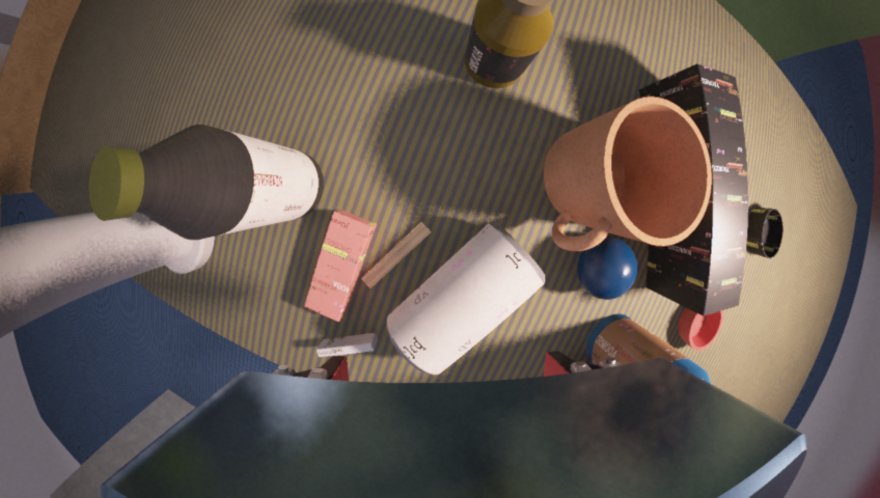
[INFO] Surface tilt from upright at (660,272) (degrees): 0
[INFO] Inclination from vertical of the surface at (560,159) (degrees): 1
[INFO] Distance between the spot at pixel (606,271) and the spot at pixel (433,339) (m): 0.149
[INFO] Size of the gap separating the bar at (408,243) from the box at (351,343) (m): 0.045
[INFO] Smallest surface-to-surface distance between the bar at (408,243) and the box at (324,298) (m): 0.004
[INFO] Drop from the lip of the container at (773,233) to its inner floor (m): 0.027
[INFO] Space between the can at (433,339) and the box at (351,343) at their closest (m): 0.028
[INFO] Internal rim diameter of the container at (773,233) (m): 0.064
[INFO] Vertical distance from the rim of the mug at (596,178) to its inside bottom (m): 0.112
